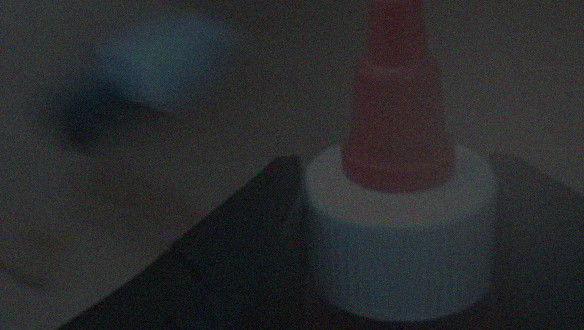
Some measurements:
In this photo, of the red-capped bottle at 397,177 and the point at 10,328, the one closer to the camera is the red-capped bottle at 397,177.
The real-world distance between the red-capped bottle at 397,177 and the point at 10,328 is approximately 15.6 centimeters.
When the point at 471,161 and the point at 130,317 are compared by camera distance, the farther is the point at 471,161.
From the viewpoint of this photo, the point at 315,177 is 9.7 centimeters away.
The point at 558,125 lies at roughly 15.1 centimeters from the camera.
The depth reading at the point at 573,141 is 15.1 centimeters.
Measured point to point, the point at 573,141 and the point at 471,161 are 6.5 centimeters apart.
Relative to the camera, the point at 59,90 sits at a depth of 18.8 centimeters.
